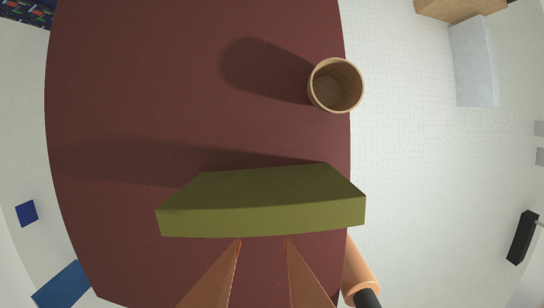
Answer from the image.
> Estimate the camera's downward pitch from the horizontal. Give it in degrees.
81
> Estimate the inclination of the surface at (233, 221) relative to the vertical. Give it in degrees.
90
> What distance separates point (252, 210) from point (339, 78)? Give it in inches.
9.8
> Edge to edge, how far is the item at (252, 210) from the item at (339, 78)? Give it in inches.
3.2
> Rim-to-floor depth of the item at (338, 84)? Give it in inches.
2.8
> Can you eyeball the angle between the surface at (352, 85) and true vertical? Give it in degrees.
6
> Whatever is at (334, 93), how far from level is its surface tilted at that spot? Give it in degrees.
0
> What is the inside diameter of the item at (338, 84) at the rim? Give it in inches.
2.8
